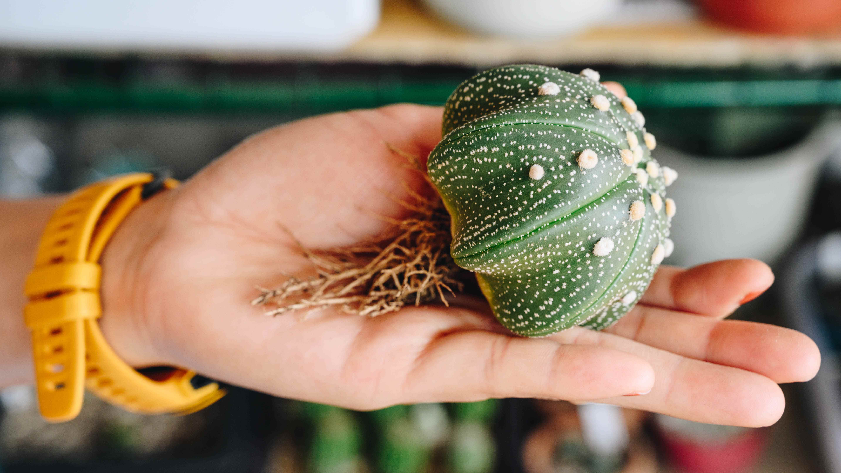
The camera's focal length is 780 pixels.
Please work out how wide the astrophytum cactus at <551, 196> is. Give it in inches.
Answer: 2.4 inches.
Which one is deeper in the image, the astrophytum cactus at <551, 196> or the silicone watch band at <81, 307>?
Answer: The silicone watch band.
